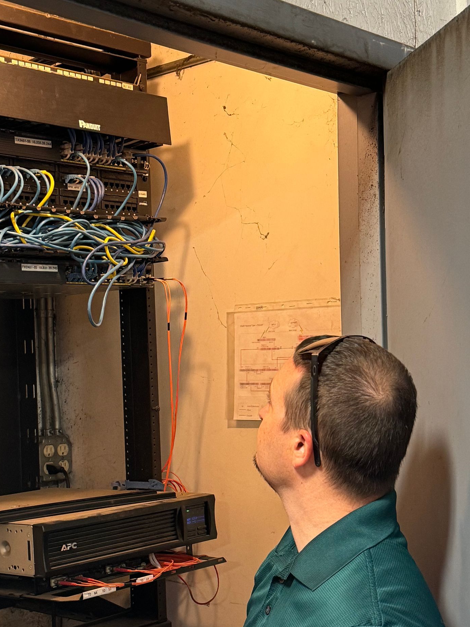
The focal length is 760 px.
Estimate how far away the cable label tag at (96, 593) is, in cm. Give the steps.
Edge pixels: (81, 595), (115, 587)
Actual size ≈ 7.8 cm
Size in the image = √((115 − 81)² + (595 − 587)²) = 35 px
Distance from the camera = focal length × actual size / size in the image = 760 × 7.8 / 35 = 169.4 cm
